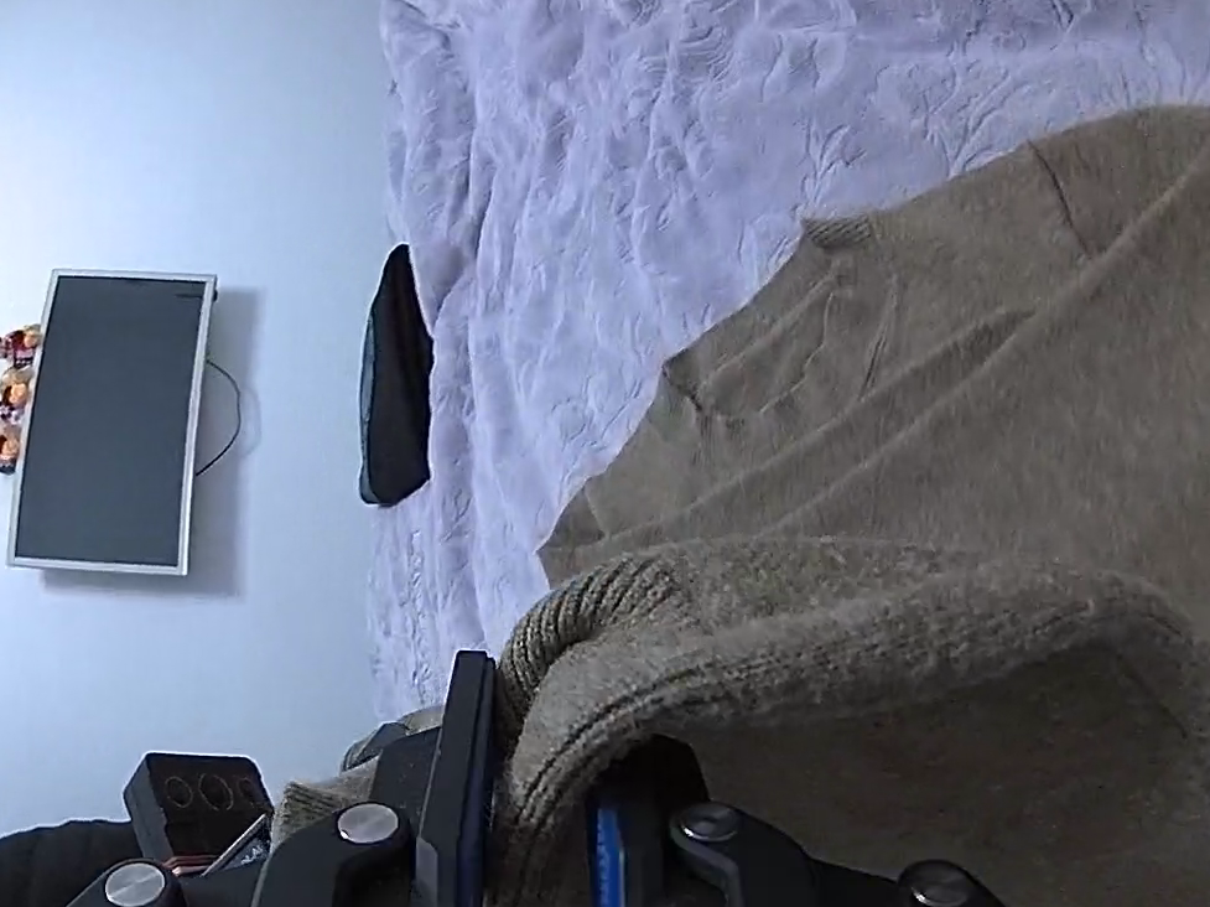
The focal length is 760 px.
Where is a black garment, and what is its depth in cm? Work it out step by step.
Position in the image: (395, 390)
Edge pixels: (392, 504), (400, 245)
Size in the image = √((400 - 392)² + (504 - 245)²) = 259 px
True size ≈ 32.4 cm
Distance = focal length · true size / size in the image = 760 · 32.4 / 259 = 95.1 cm
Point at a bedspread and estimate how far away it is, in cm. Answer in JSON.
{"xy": [670, 32], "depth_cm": 42.9}
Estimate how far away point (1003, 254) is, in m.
0.207
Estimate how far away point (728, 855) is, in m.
0.072
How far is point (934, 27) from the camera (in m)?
0.226
